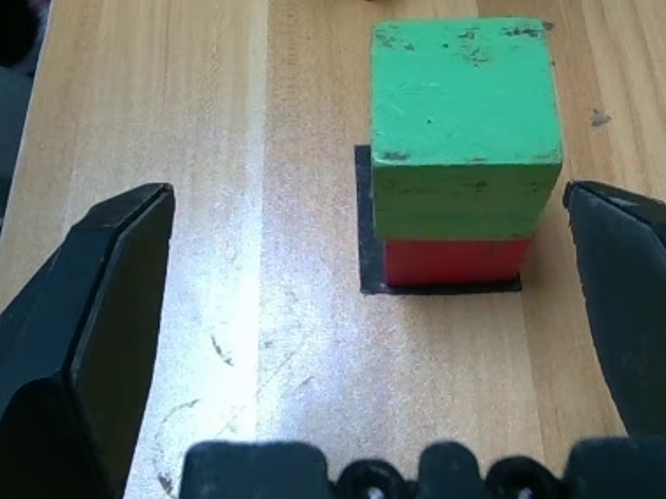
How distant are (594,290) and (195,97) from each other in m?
0.18

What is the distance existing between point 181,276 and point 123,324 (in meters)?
0.12

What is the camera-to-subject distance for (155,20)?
26.6 cm

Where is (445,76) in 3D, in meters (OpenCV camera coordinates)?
(0.026, -0.040, 0.157)

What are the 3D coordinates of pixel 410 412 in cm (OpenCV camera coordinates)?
(2.2, 4.6, 20.2)

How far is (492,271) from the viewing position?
20.8 centimetres

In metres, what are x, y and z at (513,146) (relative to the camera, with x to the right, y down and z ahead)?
(0.039, -0.022, 0.149)

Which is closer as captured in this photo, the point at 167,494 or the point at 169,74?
the point at 167,494

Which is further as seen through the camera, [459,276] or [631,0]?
[631,0]

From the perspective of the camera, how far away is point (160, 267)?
0.390 feet

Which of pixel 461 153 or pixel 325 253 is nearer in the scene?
pixel 461 153

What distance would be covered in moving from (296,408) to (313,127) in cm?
9.7

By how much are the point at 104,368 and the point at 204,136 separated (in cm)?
16.3

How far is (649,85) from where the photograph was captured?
24.3 cm

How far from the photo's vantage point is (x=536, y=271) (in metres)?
0.22

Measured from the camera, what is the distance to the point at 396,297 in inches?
8.51

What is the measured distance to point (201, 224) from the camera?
229mm

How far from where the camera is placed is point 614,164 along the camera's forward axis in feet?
0.76

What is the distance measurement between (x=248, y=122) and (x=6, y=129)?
0.932ft

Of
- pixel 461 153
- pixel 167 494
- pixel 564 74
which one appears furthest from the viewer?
pixel 564 74

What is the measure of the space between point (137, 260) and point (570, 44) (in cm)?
20.3

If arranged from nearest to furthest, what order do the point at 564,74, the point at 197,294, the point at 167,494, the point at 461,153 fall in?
the point at 461,153 < the point at 167,494 < the point at 197,294 < the point at 564,74

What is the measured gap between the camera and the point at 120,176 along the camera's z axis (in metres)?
0.24
